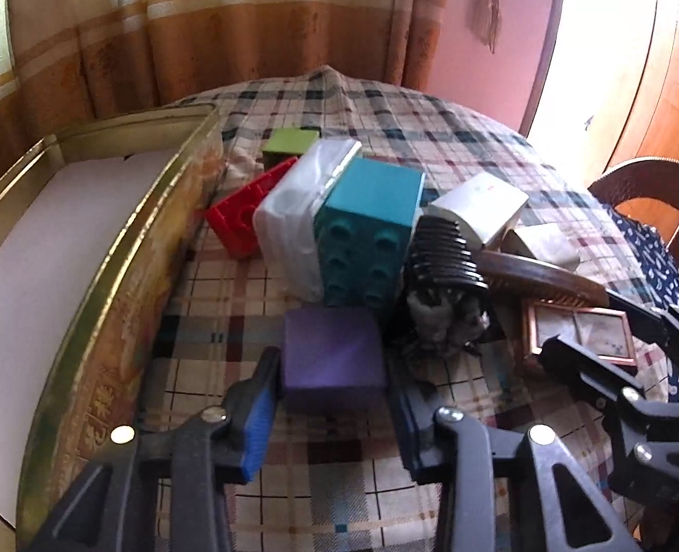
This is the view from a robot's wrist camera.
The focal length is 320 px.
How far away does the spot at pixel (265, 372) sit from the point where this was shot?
About 3.9 inches.
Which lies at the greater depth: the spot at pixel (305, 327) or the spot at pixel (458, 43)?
The spot at pixel (458, 43), by depth.
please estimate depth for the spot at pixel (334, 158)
About 5.1 inches.
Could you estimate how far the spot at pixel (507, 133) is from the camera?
The spot at pixel (507, 133) sits about 12.2 inches away.
